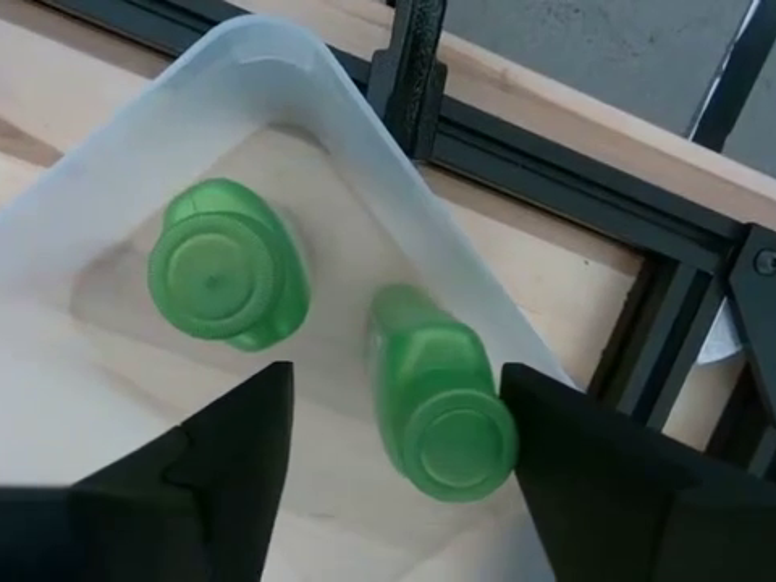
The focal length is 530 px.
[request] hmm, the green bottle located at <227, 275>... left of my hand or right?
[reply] left
